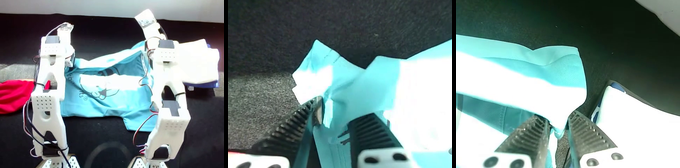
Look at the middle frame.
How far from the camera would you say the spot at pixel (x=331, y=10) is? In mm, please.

About 118 millimeters

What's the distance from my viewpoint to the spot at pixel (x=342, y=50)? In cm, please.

About 12.7 centimeters

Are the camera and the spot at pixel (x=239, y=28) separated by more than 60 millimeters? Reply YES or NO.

YES

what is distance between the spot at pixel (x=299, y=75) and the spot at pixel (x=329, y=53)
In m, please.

About 0.026 meters

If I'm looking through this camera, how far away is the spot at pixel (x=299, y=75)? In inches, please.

About 5.0 inches

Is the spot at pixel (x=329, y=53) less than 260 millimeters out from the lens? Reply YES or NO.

YES

